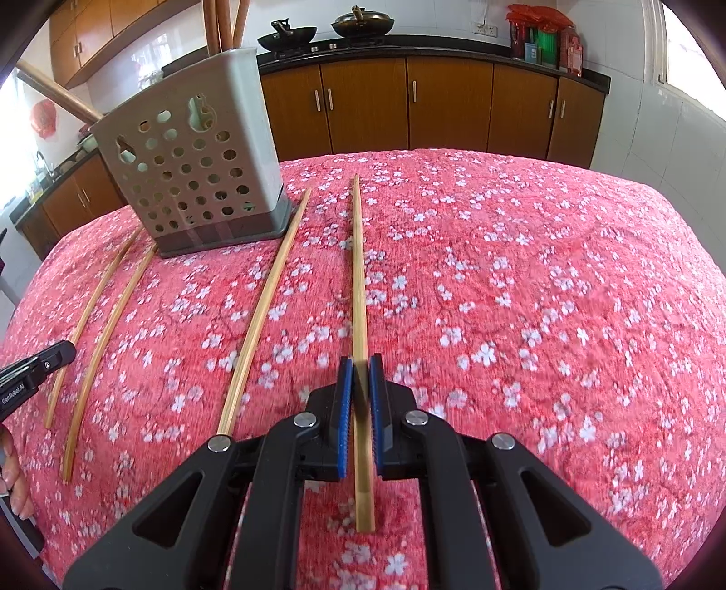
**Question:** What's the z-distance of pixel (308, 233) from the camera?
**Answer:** 20.1 centimetres

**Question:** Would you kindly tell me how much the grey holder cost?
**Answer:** I'm sorry, but the photo can't tell me what the holder cost.

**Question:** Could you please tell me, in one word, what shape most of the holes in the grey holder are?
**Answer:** Round

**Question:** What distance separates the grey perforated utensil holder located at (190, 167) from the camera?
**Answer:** 14.9 centimetres

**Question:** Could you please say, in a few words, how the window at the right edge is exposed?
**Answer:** Very bright, almost white

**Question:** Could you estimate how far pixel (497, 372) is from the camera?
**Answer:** 11.9 centimetres

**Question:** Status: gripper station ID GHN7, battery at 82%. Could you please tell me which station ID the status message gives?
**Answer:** The station ID given is GHN7.

